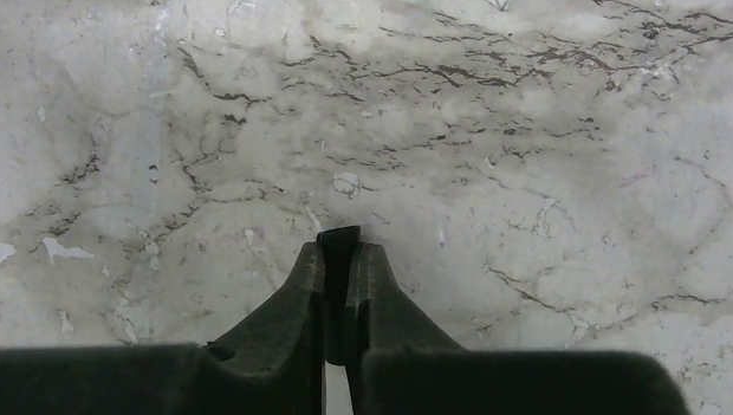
depth of the spot at (25,173):
16.5 centimeters.
the spot at (284,348) camera distance:
7.6 centimeters.
spatial distance the spot at (25,173) to the spot at (172,250):
5.4 centimeters.
depth order the spot at (359,248) vs the spot at (172,250) - farther:
The spot at (172,250).
depth at the spot at (58,257):
17.0 centimeters.
the spot at (117,4) depth from viewpoint:
15.0 centimeters.
